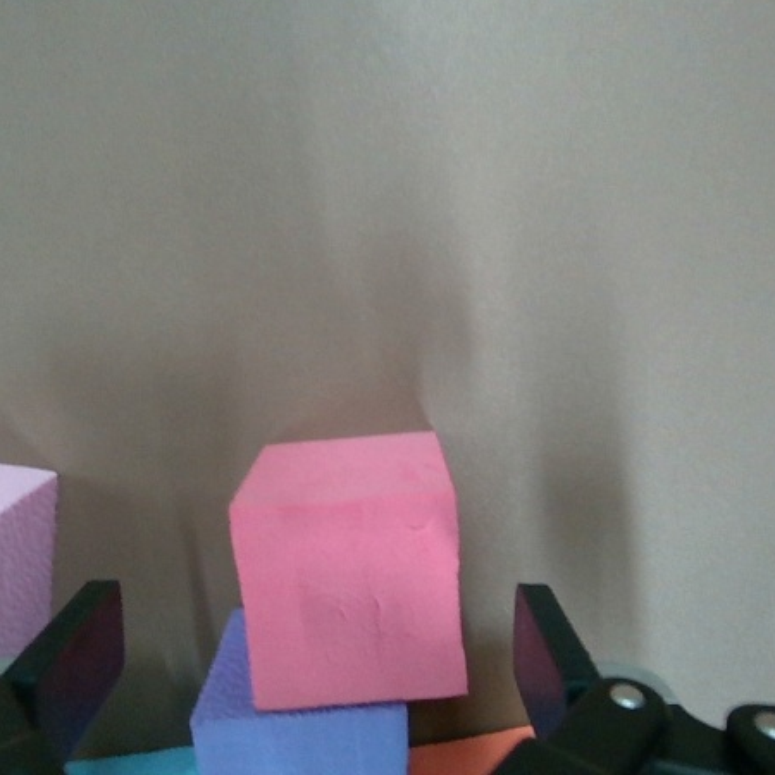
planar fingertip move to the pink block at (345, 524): 6 mm to the right, then 21 mm up
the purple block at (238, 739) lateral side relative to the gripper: left
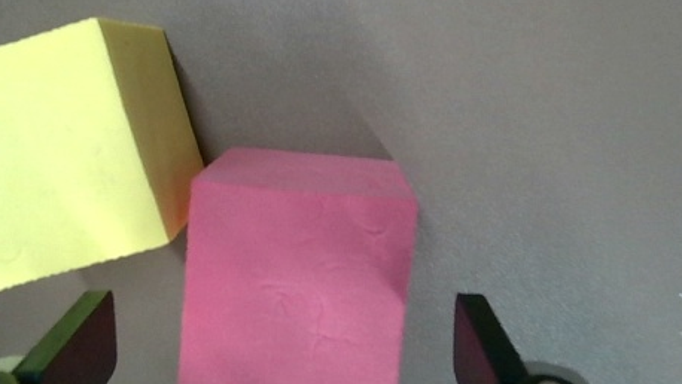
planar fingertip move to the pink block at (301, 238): 5 mm to the right, then 29 mm up
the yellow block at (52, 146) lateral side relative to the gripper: left
